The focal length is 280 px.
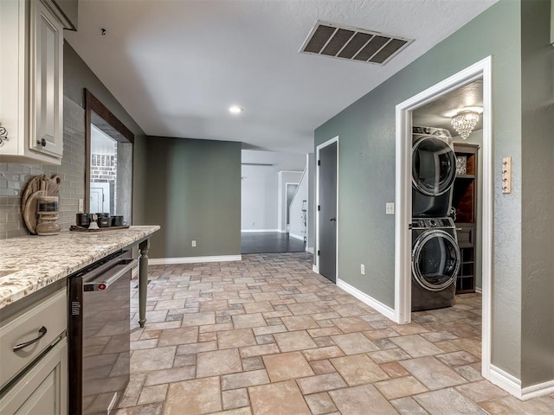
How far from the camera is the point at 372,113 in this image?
9.79 feet

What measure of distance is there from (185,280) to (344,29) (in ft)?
11.6

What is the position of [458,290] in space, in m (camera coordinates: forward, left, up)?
(3.42, -2.25, -1.04)

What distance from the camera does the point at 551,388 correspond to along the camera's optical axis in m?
1.64

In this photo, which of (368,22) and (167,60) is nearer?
(368,22)

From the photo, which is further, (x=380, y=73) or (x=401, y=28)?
(x=380, y=73)

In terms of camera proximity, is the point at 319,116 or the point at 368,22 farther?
the point at 319,116

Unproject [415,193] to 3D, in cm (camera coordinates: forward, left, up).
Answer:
(287, -144, 15)

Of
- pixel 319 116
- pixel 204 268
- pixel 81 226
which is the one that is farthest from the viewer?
pixel 204 268

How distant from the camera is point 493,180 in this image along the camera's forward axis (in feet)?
5.56

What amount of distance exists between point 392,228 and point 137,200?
12.4 ft

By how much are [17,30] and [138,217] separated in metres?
3.57

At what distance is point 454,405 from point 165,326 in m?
2.18

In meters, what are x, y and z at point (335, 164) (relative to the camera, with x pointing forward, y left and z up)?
(3.88, -0.82, 0.60)

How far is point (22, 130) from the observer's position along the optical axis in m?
1.29

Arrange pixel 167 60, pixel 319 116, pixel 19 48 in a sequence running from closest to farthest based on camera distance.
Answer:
pixel 19 48
pixel 167 60
pixel 319 116

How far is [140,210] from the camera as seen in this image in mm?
4648

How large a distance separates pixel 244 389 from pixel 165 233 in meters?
3.91

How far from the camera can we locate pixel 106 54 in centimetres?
226

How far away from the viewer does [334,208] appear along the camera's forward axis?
390 cm

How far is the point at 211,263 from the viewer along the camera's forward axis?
5109mm

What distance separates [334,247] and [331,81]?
2149 mm

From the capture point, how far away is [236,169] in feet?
17.4
